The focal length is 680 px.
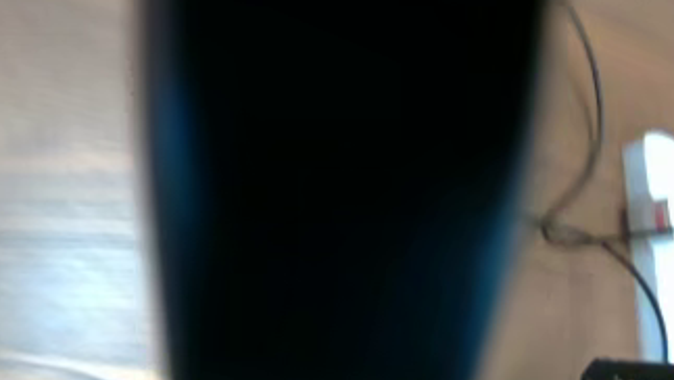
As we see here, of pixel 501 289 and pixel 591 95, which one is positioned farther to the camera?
pixel 591 95

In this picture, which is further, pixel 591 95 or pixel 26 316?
pixel 591 95

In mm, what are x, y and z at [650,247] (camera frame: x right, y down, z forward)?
(266, 51, 605)

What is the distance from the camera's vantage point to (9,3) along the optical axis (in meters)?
0.376

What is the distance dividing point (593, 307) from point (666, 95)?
25.2 centimetres

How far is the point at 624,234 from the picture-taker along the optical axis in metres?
0.621

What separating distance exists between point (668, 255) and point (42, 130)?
1.685 ft

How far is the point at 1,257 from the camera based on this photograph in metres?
0.340

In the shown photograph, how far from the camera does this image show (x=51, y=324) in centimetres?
34.6

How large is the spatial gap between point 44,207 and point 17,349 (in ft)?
0.256

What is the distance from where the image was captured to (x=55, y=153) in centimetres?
36.9

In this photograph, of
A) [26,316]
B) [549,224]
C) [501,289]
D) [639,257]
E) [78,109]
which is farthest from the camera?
[639,257]

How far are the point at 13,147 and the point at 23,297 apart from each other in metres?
0.083

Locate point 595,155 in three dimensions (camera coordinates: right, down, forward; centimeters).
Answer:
(22.5, -2.8, 62.4)

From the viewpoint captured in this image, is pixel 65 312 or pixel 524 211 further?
pixel 524 211

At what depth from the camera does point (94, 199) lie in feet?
1.232

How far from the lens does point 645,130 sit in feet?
2.205

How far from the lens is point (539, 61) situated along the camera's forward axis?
612 millimetres

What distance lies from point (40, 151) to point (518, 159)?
1.245 ft

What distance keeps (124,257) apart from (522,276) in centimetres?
31.4

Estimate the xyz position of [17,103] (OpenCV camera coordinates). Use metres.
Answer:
(-0.177, -0.048, 0.365)

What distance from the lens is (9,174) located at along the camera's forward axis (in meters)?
0.353

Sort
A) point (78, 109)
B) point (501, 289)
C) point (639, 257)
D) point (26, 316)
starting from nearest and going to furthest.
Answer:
point (26, 316)
point (78, 109)
point (501, 289)
point (639, 257)
